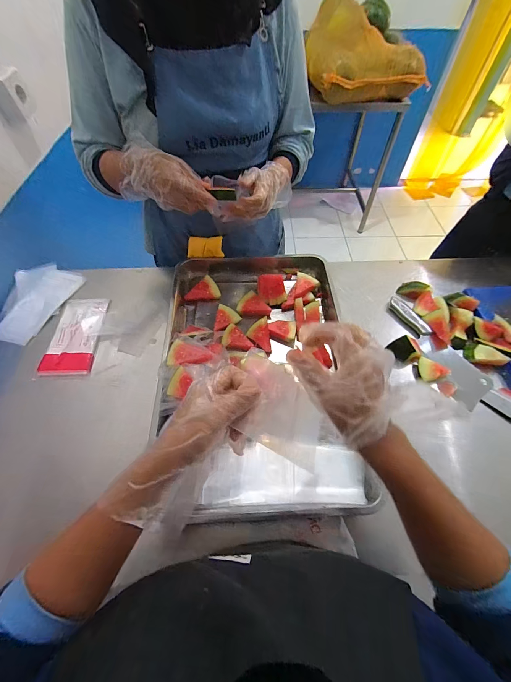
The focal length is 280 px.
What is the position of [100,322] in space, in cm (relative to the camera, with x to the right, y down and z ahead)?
(-37.4, -4.5, 67.5)

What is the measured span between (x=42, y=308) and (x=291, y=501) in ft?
2.345

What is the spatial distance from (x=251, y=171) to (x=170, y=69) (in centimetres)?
21.8

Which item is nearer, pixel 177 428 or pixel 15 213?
pixel 177 428

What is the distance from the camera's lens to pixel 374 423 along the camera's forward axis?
262mm

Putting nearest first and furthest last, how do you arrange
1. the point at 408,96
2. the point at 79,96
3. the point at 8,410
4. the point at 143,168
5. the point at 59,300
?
1. the point at 143,168
2. the point at 79,96
3. the point at 8,410
4. the point at 59,300
5. the point at 408,96

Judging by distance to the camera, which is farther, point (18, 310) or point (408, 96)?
point (408, 96)

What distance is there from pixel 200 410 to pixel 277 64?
2.238 ft

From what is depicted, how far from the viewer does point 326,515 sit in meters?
0.463

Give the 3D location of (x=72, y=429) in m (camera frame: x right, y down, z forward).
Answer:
(-0.524, 0.252, 0.802)

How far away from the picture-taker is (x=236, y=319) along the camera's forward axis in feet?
2.240

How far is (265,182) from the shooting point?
0.550 meters

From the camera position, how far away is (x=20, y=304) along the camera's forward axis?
0.683 metres

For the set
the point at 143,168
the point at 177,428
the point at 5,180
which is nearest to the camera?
the point at 177,428

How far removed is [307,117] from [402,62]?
130.4cm

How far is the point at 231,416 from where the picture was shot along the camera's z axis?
0.297 meters

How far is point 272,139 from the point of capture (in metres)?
0.659

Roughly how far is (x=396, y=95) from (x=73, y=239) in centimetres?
178.3

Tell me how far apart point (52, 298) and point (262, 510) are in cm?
69.4

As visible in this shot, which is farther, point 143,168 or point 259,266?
point 259,266

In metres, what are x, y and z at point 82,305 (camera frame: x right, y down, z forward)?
(-0.440, -0.090, 0.711)

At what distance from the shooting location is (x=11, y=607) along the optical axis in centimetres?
24.9

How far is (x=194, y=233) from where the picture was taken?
0.696 meters
